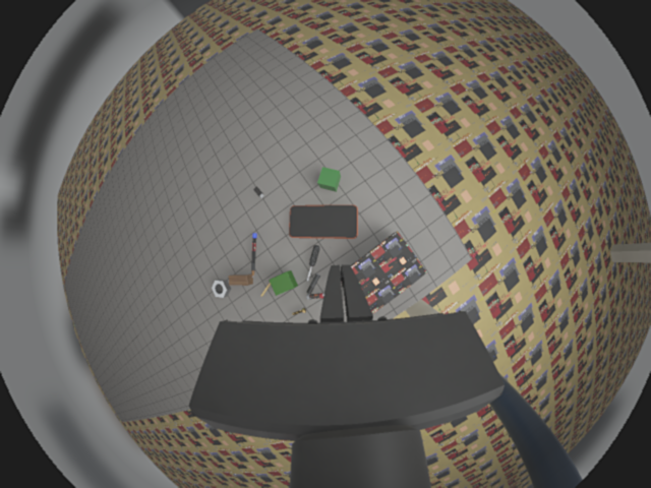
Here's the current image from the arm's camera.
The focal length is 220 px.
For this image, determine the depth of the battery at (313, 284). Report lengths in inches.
about 16.9 inches
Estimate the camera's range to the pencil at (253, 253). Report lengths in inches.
about 17.8 inches
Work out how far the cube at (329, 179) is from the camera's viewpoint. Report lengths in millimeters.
about 408 millimeters
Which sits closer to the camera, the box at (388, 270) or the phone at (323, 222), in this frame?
the box
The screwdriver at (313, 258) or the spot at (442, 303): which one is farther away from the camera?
the spot at (442, 303)
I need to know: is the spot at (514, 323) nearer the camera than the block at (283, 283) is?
no
